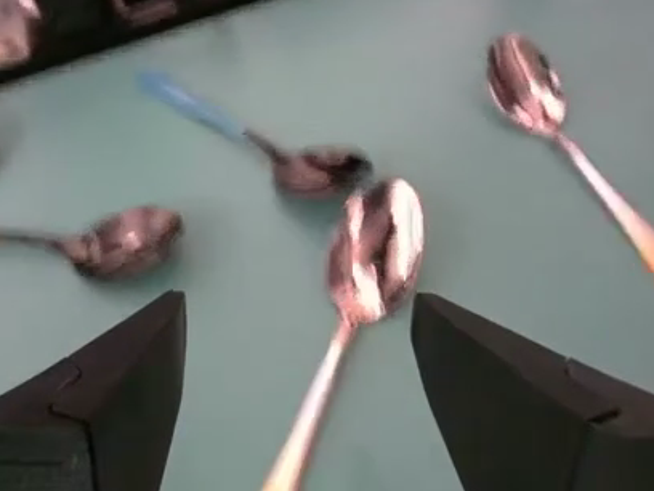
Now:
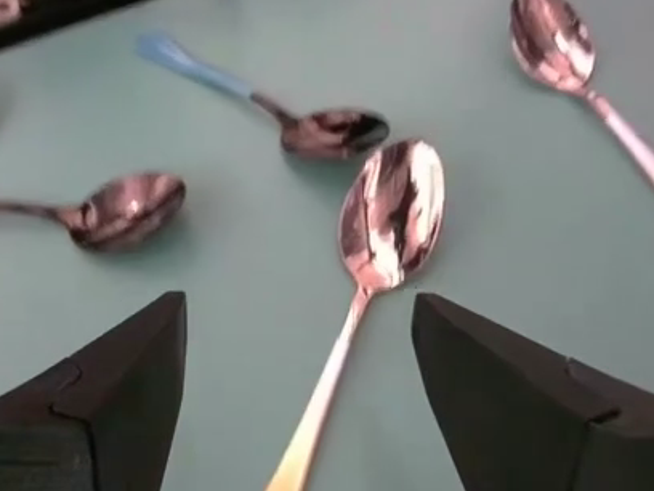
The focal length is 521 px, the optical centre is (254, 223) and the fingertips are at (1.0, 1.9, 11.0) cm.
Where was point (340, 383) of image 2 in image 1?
[327, 403]
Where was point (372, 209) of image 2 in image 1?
[356, 246]
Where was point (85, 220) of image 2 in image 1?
[88, 252]
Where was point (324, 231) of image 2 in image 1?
[312, 267]
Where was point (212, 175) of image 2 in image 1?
[207, 210]
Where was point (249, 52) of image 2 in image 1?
[243, 91]
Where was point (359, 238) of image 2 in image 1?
[344, 273]
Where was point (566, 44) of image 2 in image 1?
[539, 91]
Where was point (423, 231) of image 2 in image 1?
[403, 267]
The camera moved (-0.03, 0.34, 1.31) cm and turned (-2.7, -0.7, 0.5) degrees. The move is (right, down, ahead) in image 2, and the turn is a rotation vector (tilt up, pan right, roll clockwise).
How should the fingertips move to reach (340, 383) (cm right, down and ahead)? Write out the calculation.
Same point in image 1: (327, 403)
Lens distortion: small
Corrected for the turn = (327, 403) rotated by (2.7, 0.7, -0.5) degrees = (334, 376)
Disparity in y = 376 - 383 = -7 px, too small to triangulate
Depth by eye ~ 15.7 cm
Right of the camera = (x - centre x) * depth / focal length = (340 - 254) * 15.7 / 521 = 2.6 cm
Down from the camera = (y - centre y) * depth / focal length = (383 - 223) * 15.7 / 521 = 4.8 cm
From the fingertips = (right, down, depth) - fingertips = (2.6, 4.8, 15.7) - (1.0, 1.9, 11.0) = (1.6, 2.9, 4.7) cm
If I closed now, would that point be between the fingertips? no
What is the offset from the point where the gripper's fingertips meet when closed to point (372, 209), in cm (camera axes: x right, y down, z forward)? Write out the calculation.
Same point in image 1: (356, 246)
Lens distortion: small, but the point shifts too little to triangulate reliably
Depth by eye ~ 17.9 cm
Right of the camera = (x - centre x) * depth / focal length = (372 - 254) * 17.9 / 521 = 4.1 cm
Down from the camera = (y - centre y) * depth / focal length = (209 - 223) * 17.9 / 521 = -0.5 cm
From the fingertips = (right, down, depth) - fingertips = (4.1, -0.5, 17.9) - (1.0, 1.9, 11.0) = (3.1, -2.4, 6.9) cm
If I closed now, would that point be between the fingertips? no
